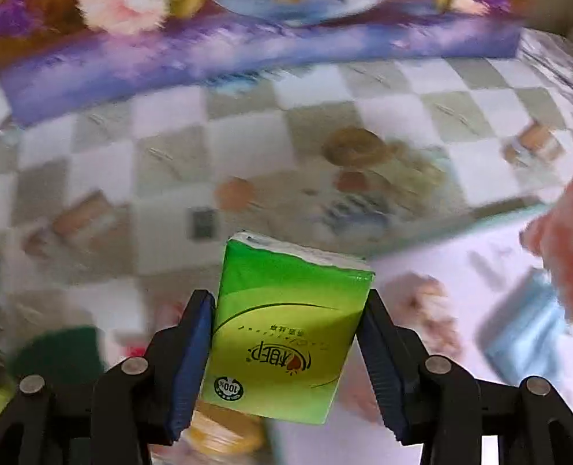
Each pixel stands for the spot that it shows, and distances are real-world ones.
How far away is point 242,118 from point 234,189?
2.71 inches

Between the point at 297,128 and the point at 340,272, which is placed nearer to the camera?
the point at 340,272

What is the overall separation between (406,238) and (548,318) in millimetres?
131

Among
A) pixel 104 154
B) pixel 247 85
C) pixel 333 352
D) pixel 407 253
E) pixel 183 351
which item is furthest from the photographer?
pixel 247 85

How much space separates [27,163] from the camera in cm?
27.3

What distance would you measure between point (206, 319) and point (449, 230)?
0.215m

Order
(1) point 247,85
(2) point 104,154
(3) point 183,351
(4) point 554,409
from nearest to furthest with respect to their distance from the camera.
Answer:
(4) point 554,409
(3) point 183,351
(2) point 104,154
(1) point 247,85

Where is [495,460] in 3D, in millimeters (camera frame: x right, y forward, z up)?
(155, 189, -173)

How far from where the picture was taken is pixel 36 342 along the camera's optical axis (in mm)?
177

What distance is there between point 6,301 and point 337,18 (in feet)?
1.267

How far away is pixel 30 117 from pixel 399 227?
1.200 feet

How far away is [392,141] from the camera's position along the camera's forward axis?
0.285m

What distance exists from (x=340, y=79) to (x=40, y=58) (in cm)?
28.8

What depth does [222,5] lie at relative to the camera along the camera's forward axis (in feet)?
0.823

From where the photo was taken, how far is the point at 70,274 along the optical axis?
0.238 metres

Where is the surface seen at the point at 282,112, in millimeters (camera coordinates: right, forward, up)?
(-3, 293, 103)

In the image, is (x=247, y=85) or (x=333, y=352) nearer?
(x=333, y=352)

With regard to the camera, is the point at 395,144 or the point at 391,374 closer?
the point at 391,374

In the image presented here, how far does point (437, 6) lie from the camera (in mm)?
280

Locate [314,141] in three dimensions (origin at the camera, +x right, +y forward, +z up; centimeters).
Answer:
(2.3, 28.3, 7.5)

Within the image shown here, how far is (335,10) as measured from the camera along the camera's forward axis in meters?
0.273

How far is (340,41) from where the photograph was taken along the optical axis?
0.981 ft

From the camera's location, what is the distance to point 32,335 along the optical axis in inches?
8.61
